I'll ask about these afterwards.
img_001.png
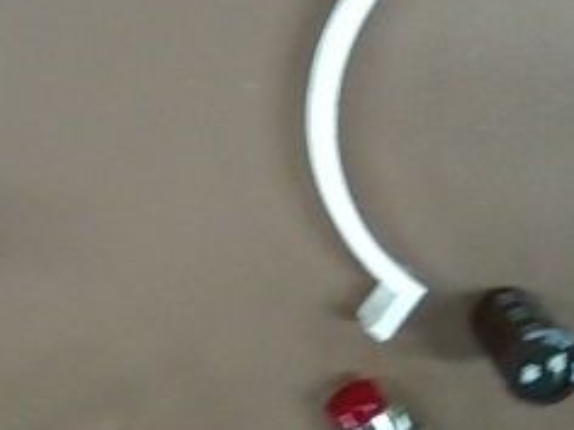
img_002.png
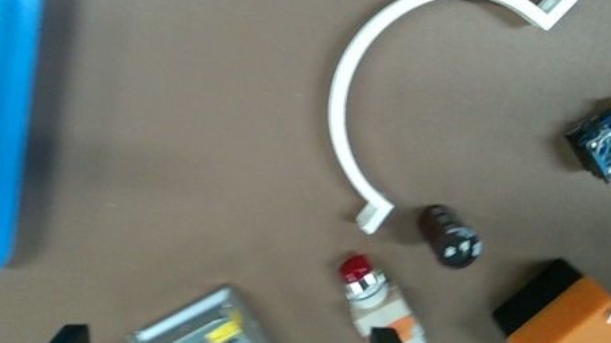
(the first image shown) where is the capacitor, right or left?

Right.

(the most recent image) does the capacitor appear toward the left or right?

Right.

